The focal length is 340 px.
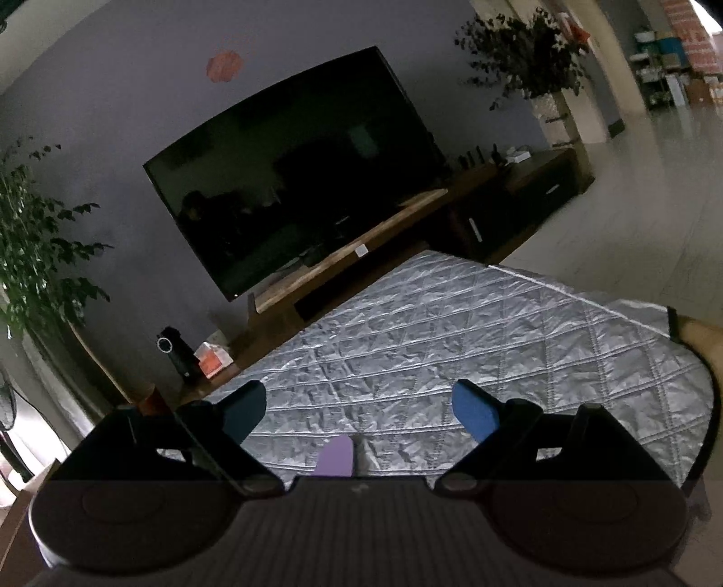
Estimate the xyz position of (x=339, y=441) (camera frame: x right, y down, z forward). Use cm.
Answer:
(-2.1, 14.6, 35.1)

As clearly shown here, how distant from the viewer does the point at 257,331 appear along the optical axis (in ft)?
4.618

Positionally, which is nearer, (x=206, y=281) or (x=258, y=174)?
(x=258, y=174)

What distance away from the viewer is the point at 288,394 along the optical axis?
0.506 meters

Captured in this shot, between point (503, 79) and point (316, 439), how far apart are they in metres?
2.129

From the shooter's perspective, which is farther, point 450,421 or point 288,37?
point 288,37

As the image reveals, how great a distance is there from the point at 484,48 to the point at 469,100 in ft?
1.167

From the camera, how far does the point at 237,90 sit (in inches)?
49.10

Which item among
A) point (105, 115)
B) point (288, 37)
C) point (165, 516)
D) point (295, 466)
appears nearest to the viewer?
point (165, 516)

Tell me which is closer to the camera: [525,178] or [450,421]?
[450,421]

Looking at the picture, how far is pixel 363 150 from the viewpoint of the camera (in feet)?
4.045

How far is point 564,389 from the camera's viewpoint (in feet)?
0.817

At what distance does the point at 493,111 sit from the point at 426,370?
186.5 centimetres

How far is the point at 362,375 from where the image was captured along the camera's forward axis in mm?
452

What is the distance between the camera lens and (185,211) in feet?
3.531

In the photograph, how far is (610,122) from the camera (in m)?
2.003

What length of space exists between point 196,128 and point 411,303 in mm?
1047

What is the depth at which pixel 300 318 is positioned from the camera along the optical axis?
115.2cm

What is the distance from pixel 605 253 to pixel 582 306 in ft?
3.205

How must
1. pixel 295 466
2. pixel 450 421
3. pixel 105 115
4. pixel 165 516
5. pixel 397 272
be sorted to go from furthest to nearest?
pixel 105 115 → pixel 397 272 → pixel 295 466 → pixel 450 421 → pixel 165 516

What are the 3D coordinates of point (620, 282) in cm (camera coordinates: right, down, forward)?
(84.1, -8.5, 84.4)

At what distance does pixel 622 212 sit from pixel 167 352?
2070 mm

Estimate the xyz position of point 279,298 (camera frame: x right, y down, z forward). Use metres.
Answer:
(-0.264, -0.034, 1.114)
